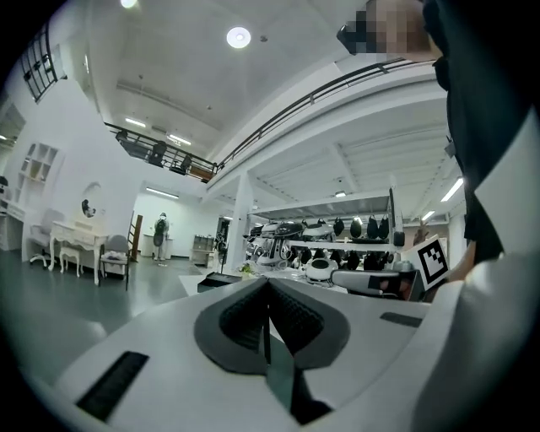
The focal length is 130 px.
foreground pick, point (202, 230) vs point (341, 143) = point (341, 143)
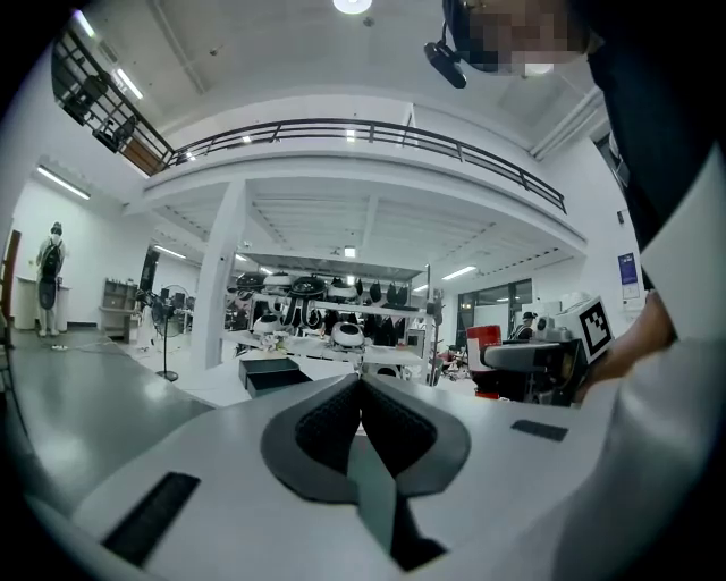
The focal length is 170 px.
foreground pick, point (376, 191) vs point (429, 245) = point (376, 191)
